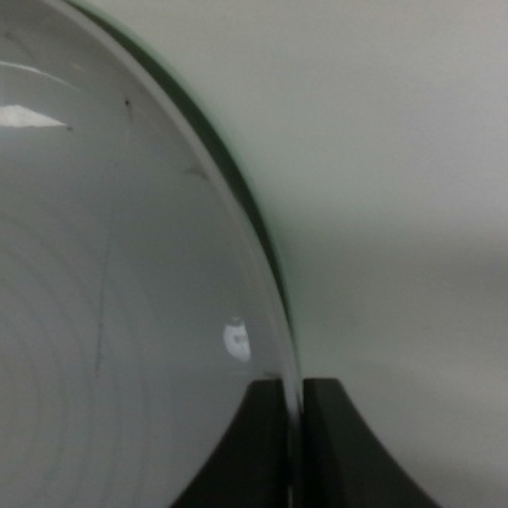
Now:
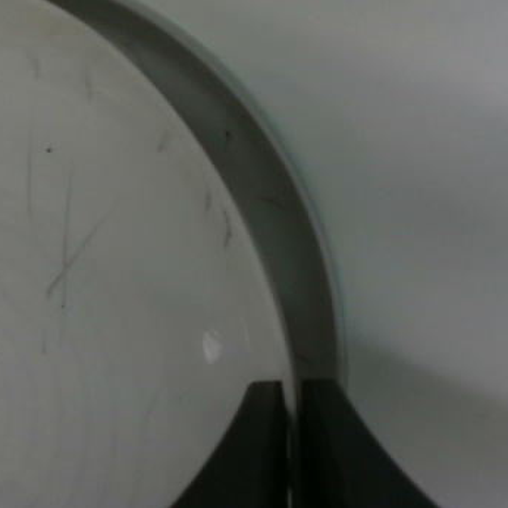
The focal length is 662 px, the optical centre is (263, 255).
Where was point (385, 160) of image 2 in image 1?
[248, 88]
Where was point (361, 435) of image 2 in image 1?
on the gripper
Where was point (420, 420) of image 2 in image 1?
[366, 350]
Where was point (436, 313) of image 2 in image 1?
[346, 228]
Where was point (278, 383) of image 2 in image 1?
on the gripper
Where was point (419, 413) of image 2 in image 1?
[361, 342]
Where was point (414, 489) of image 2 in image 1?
on the gripper
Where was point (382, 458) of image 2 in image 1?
on the gripper
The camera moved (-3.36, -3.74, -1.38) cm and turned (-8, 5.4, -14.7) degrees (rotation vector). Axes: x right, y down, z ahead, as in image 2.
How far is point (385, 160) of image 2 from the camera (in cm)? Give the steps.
In image 1: (248, 88)
Lens distortion: small
With the camera's turn undone = (248, 88) rotated by (8, -5.4, 14.7) degrees = (241, -21)
Shift in y = -21 - 160 = -181 px
Pixels from centre = -21 - 255 = -276 px
Depth = (focal length * move down - pixels from centre * move ahead) / shift = (662 * (-3.74) - (-276) * (-1.38)) / (-181) = (-2475.88 - 380.88) / (-181) = -2856.76 / (-181) = 15.8 cm
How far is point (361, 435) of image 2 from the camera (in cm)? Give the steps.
In image 1: it moves with the camera, so can't triangulate
Depth by eye ≈ 9.4 cm
